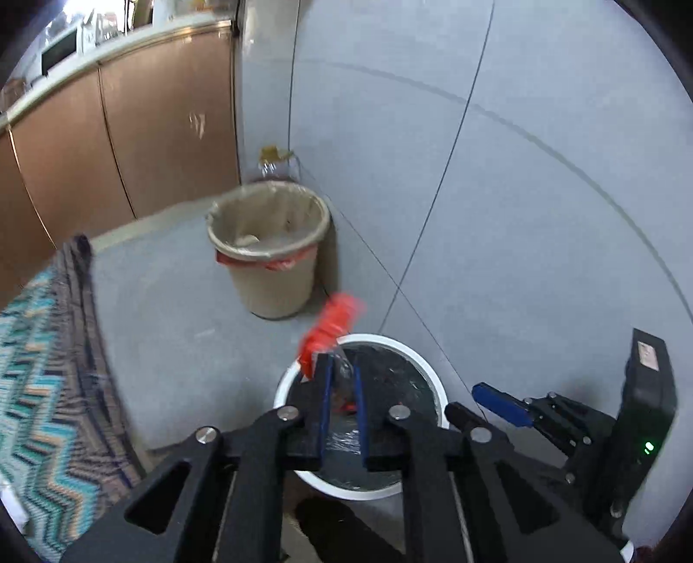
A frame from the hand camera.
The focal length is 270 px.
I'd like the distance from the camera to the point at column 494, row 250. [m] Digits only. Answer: 0.240
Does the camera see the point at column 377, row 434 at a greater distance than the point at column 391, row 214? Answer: No
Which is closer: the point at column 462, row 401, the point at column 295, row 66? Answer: point at column 462, row 401
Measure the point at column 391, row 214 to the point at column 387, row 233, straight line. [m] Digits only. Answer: 0.036
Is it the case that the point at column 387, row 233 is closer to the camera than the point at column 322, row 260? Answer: Yes
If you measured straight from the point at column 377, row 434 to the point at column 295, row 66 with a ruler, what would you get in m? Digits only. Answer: 0.794
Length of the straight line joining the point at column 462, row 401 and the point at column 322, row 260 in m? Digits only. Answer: 0.520
